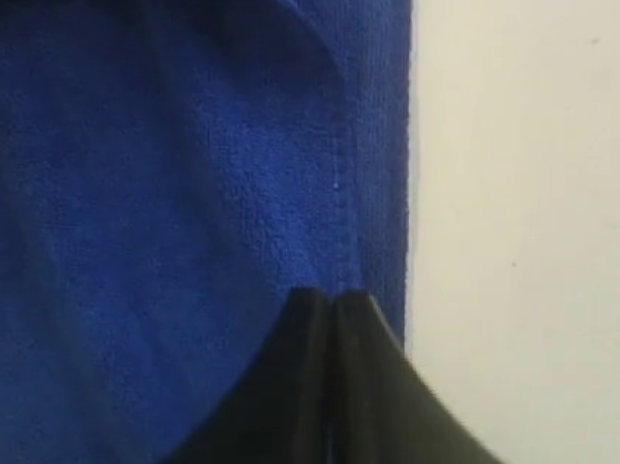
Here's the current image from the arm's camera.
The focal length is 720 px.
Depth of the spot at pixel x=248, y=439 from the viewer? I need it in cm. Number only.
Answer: 7.7
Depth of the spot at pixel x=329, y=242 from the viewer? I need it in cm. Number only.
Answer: 18.0
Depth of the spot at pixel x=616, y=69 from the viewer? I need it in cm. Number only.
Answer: 17.4
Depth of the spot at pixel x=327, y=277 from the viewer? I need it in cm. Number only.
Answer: 18.0
